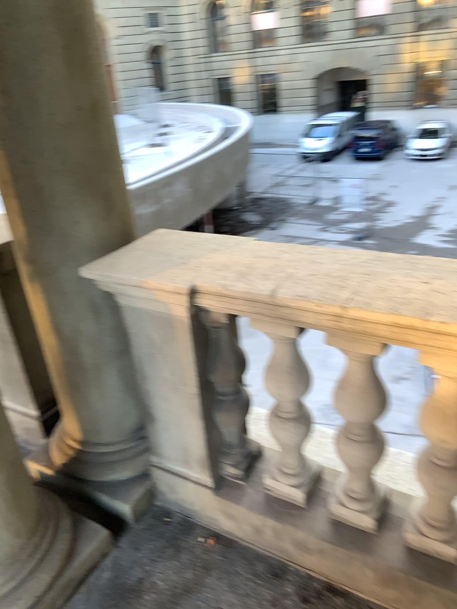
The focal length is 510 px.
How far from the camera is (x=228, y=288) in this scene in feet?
4.26

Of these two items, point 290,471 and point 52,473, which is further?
point 52,473

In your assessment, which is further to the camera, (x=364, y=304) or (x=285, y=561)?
(x=285, y=561)

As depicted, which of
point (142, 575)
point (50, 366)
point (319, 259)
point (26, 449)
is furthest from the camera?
point (26, 449)

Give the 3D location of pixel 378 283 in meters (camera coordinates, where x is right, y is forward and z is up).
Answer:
(0.36, 1.19, 0.03)

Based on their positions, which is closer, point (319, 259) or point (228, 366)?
point (319, 259)

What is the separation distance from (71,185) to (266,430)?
99cm

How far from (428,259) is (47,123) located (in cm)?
112

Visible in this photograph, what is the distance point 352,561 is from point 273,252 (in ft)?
3.15

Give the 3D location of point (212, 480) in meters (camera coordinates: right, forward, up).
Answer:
(-0.05, 1.75, -0.63)

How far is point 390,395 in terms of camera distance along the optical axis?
4.39 ft

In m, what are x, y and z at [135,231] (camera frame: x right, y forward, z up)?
(-0.39, 2.16, 0.29)

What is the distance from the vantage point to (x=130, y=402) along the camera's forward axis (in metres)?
1.90

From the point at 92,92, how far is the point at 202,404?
1020mm

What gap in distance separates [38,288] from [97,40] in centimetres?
80

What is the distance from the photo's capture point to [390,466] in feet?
6.30

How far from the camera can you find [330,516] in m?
1.56

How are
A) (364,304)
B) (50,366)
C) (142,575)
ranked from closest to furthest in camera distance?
(364,304)
(142,575)
(50,366)

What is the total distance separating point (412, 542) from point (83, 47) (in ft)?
5.59

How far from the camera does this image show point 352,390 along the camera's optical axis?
1.36 m

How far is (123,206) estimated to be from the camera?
5.65 ft

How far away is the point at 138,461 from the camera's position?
195cm

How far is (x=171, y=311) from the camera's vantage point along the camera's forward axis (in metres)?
1.47
